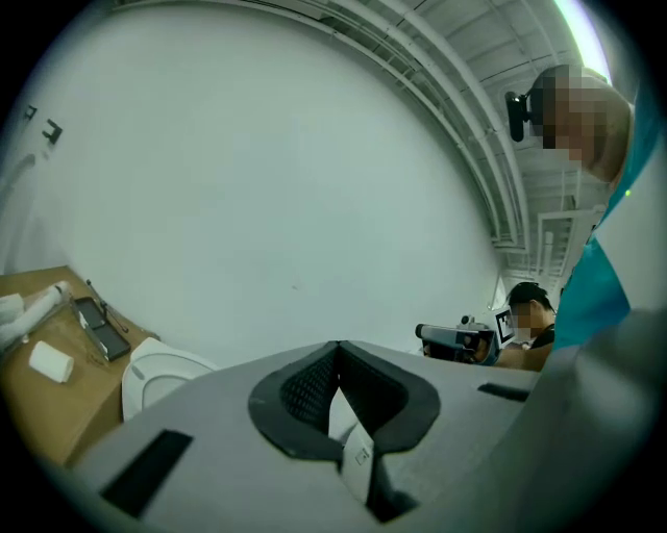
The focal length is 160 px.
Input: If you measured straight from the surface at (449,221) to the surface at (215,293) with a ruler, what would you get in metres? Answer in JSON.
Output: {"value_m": 1.419}
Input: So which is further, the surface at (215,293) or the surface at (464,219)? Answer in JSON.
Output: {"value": "surface at (464,219)"}
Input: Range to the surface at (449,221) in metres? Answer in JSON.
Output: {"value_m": 0.987}
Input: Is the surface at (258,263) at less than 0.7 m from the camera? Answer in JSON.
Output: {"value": true}
